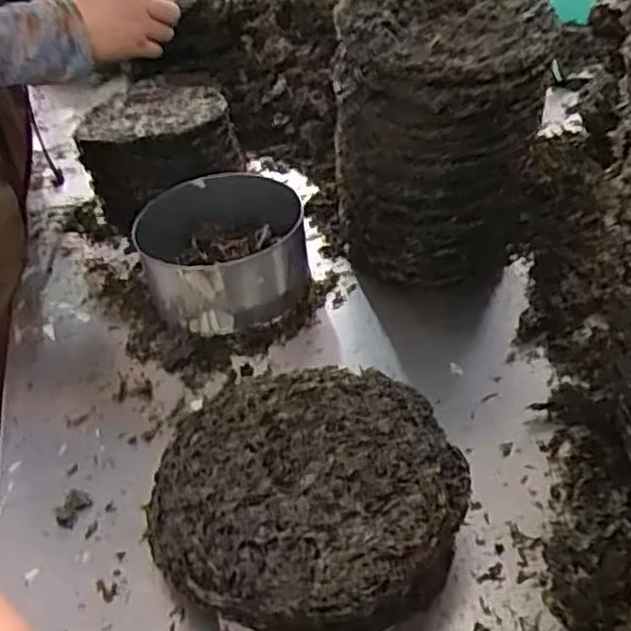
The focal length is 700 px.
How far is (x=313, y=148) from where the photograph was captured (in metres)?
1.036

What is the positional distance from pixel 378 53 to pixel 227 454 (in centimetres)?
37.7

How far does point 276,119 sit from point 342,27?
1.670ft

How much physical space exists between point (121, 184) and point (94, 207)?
0.112 m

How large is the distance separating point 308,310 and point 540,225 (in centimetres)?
30.9

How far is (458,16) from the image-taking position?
65.8 cm

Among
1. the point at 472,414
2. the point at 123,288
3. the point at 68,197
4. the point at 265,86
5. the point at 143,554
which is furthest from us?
the point at 265,86

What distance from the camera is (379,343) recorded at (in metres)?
0.740

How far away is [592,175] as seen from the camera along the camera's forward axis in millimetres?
926

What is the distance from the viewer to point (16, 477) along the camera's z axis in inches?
25.22

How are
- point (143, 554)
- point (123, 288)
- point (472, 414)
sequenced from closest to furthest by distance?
point (143, 554) → point (472, 414) → point (123, 288)

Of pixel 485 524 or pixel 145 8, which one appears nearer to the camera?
pixel 485 524

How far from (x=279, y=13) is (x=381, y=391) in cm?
99.9

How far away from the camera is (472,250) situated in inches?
30.10

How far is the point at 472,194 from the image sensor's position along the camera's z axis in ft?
2.323

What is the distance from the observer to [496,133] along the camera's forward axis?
2.143 ft

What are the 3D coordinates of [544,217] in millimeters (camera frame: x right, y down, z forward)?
(279, -120, 860)

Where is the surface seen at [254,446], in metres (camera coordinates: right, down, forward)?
(-0.044, 0.095, 0.507)

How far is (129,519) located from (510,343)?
0.398 metres

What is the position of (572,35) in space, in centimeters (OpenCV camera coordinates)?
(44.6, -48.6, 122.7)

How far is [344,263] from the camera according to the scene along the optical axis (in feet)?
2.730

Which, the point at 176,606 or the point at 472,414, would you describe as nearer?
the point at 176,606
